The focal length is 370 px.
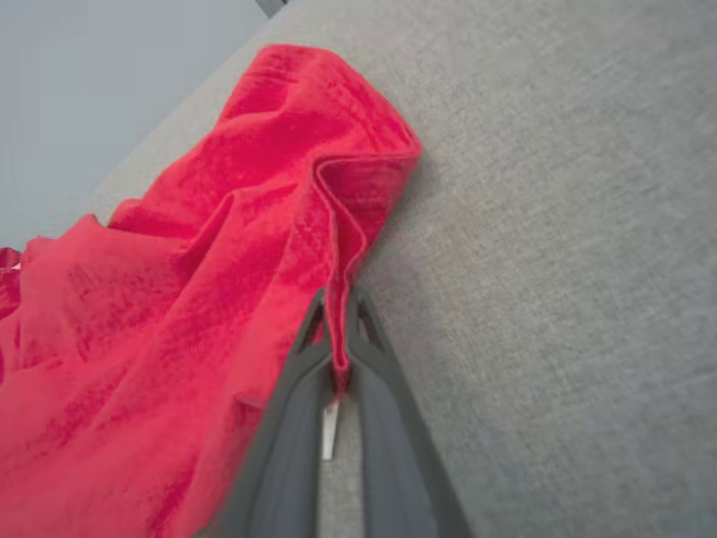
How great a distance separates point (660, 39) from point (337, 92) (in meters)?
0.119

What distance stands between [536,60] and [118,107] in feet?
2.668

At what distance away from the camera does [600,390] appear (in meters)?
0.098

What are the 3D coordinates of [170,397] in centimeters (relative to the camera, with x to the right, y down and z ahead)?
(-8.5, 5.9, 16.0)

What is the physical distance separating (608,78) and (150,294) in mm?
212

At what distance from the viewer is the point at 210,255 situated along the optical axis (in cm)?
16.4

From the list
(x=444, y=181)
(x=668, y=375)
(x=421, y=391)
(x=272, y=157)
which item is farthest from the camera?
(x=272, y=157)

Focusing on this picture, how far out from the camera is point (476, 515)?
0.102m

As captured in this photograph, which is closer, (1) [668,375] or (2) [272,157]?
(1) [668,375]

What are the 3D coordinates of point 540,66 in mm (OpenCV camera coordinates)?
(67, -74, 138)

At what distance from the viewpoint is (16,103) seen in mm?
633

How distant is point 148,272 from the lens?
17.8cm

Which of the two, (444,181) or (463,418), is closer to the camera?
(463,418)

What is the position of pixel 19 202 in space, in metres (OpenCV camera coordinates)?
(-0.819, -0.162, 0.798)

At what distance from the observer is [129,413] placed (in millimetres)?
164

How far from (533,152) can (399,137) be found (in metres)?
0.052

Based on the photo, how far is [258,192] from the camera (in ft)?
0.558

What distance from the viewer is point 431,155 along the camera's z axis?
0.147 meters

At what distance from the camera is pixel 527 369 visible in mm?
106

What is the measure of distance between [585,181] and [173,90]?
791 mm

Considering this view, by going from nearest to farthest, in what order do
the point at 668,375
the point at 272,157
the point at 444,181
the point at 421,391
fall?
1. the point at 668,375
2. the point at 421,391
3. the point at 444,181
4. the point at 272,157

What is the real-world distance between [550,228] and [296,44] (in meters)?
0.223
